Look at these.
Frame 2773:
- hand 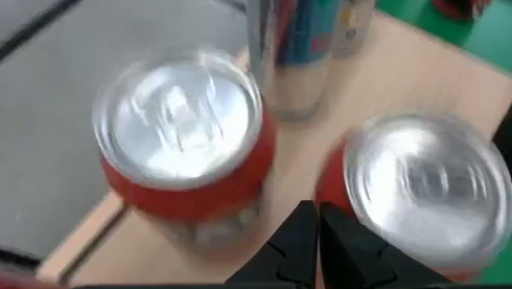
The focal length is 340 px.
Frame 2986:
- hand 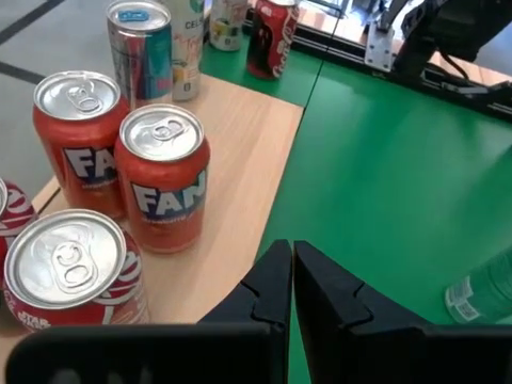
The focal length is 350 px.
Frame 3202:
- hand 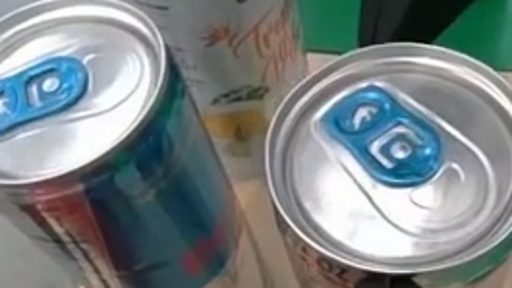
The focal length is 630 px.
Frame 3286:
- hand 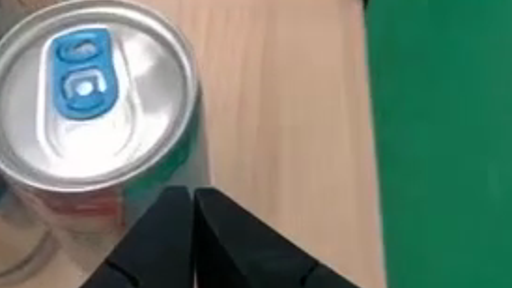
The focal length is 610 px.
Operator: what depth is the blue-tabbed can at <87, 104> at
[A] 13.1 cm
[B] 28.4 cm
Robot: [A] 13.1 cm
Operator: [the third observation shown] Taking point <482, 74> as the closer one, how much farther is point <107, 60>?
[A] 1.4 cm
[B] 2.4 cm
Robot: [B] 2.4 cm
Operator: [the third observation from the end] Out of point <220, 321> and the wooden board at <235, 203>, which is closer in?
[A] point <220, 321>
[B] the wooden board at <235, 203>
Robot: [A] point <220, 321>
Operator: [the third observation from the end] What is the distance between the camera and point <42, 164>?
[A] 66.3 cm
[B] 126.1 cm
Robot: [B] 126.1 cm
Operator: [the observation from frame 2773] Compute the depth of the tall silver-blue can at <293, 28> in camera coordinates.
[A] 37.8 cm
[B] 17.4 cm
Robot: [B] 17.4 cm
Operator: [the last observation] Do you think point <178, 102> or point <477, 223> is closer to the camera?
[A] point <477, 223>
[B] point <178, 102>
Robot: [B] point <178, 102>
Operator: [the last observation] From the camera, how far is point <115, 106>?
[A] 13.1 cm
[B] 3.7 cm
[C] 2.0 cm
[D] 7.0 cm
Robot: [A] 13.1 cm
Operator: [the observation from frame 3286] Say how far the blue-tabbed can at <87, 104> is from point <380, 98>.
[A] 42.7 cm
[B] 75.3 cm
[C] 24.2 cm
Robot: [C] 24.2 cm
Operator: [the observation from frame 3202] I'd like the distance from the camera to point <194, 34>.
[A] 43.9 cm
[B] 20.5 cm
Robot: [B] 20.5 cm
